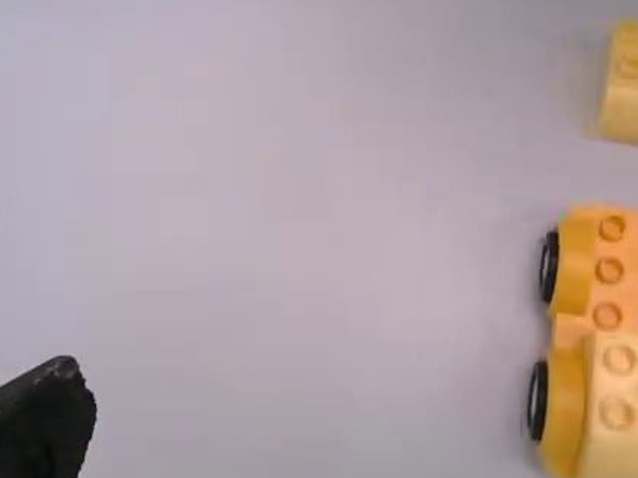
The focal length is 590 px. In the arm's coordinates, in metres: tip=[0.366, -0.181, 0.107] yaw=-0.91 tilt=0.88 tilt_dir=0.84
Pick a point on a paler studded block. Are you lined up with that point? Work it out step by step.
Paler studded block: pixel (620, 390)
Spot straight below the gripper: (447, 411)
Error right in the picture ~ 0.056 m
Error up in the picture ~ 0.004 m
Picture right, in the arm's axes = (cos(yaw), sin(yaw)) = (cos(-0.91), sin(-0.91)) = (0.614, -0.790)
Picture up, in the arm's axes = (-sin(yaw), cos(yaw)) = (0.790, 0.614)
Move = error right * picture right + error up * picture up = 0.056 * (0.614, -0.790) + 0.004 * (0.790, 0.614) = (0.038, -0.042) m
Goal = tip + move = (0.366, -0.181) + (0.038, -0.042) = (0.404, -0.223) m
Length of the move = sqrt(0.038**2 + (-0.042)**2) = 0.057 m
Lined up (within 0.02 m)? 0.057 >= 0.02, so no
